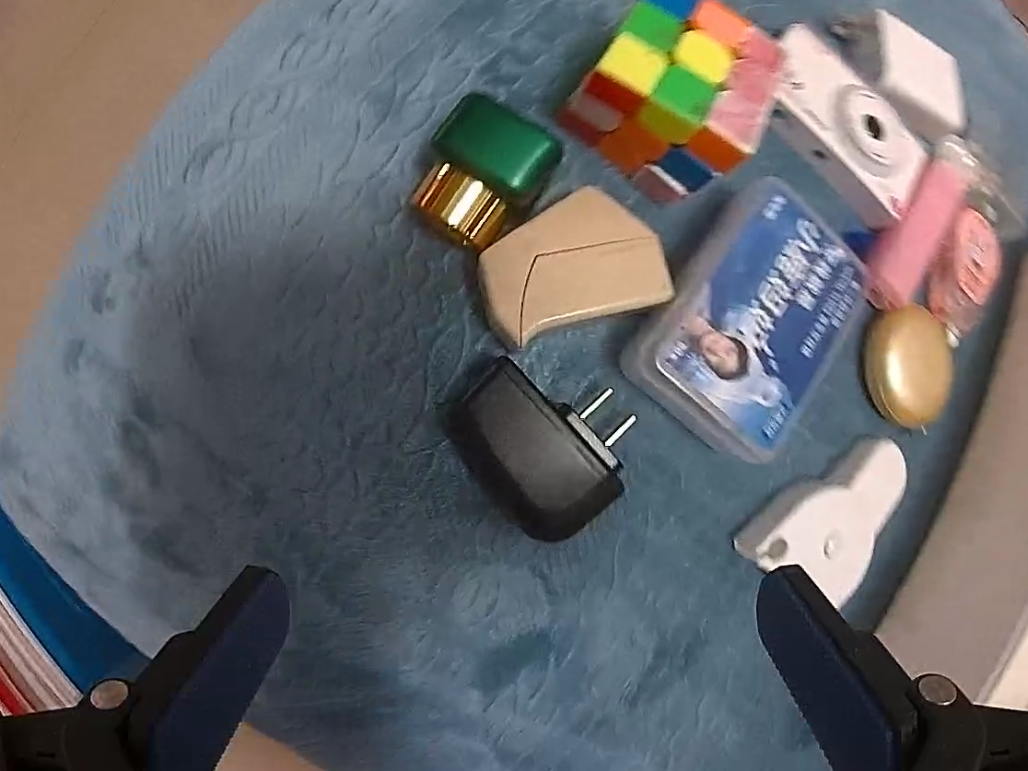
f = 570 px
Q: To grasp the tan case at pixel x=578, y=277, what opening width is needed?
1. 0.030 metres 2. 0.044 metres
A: 2
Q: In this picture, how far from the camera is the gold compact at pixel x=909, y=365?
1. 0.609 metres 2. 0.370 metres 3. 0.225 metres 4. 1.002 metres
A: 3
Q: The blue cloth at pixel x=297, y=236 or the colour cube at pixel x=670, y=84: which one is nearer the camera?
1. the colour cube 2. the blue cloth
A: 1
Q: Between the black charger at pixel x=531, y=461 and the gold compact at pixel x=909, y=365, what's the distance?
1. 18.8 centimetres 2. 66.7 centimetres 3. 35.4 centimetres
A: 1
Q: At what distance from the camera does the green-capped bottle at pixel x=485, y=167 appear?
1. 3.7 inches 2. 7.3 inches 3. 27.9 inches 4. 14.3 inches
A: 2
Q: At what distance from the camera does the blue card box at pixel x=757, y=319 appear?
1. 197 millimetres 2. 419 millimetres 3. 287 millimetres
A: 1
